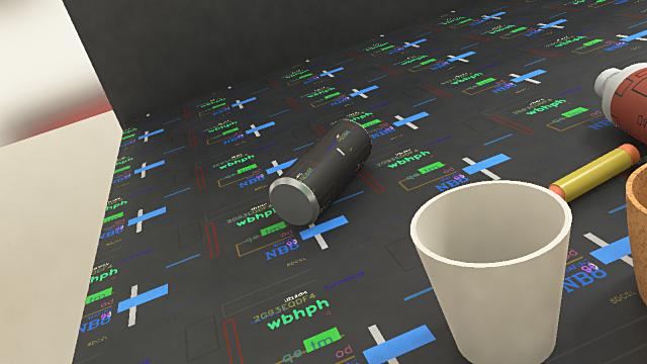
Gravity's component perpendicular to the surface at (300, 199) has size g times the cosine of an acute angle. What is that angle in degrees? 90°
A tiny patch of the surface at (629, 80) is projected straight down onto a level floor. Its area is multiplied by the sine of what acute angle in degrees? 57°
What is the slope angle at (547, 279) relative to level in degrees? 81°
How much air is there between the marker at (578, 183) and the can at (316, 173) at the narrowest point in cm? 17.5 cm
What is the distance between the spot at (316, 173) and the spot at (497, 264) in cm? 25.6 cm
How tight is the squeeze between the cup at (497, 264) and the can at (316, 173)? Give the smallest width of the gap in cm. 16.8 cm
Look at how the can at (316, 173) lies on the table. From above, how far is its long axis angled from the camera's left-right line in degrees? 62°
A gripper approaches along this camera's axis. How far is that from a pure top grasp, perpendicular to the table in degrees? 64°
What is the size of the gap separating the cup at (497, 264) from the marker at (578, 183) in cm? 9.5 cm
